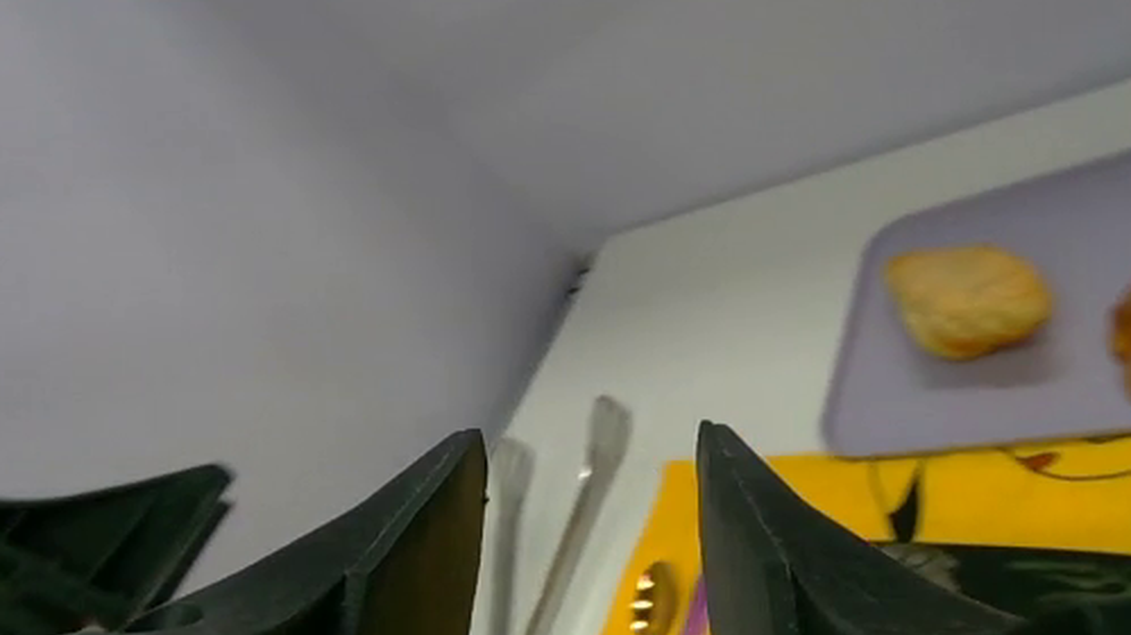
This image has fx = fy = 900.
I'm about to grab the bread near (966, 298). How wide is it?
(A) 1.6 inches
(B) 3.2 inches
B
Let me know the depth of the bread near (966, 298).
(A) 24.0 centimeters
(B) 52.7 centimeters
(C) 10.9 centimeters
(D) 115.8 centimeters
B
